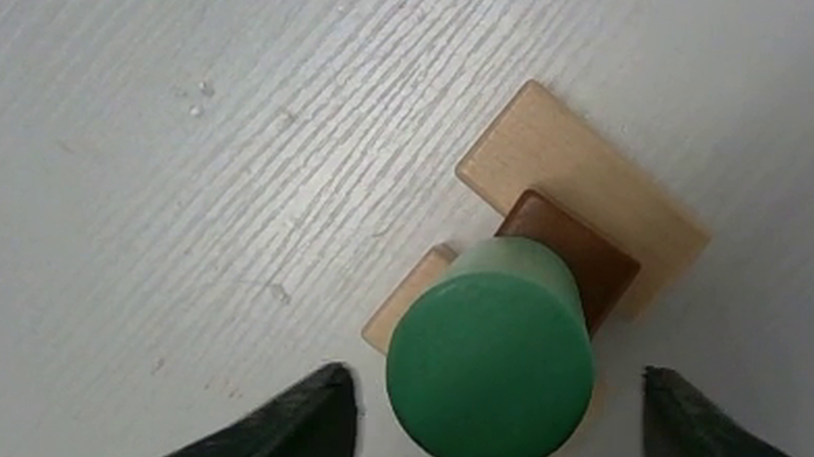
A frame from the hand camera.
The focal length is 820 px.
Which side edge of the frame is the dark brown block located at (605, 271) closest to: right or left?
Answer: right
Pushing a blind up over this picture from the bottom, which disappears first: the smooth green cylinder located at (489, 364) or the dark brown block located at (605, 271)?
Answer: the smooth green cylinder
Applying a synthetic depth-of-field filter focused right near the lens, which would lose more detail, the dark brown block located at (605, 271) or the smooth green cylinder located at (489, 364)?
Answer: the dark brown block
